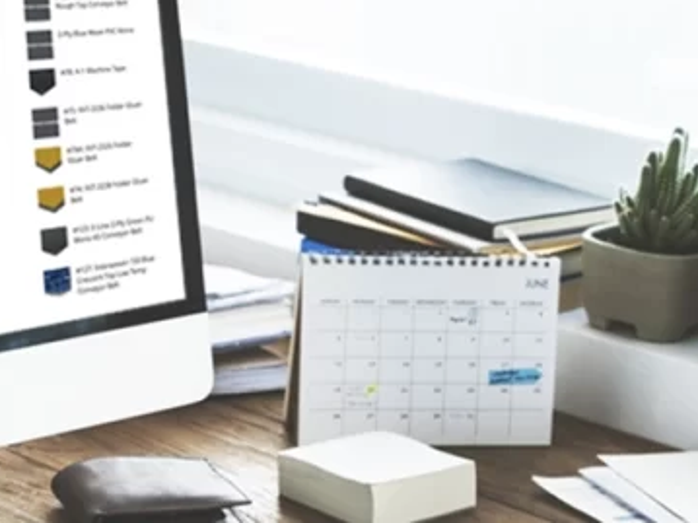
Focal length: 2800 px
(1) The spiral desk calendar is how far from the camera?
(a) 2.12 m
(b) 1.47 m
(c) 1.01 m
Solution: (a)
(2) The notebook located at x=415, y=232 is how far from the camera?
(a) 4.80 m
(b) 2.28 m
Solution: (b)
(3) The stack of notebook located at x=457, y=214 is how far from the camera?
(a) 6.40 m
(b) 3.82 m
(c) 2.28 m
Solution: (c)
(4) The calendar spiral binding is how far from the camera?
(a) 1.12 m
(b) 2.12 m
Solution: (b)
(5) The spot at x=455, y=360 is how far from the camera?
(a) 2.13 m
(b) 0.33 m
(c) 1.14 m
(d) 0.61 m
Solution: (a)
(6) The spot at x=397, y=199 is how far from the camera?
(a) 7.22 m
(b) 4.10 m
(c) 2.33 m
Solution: (c)
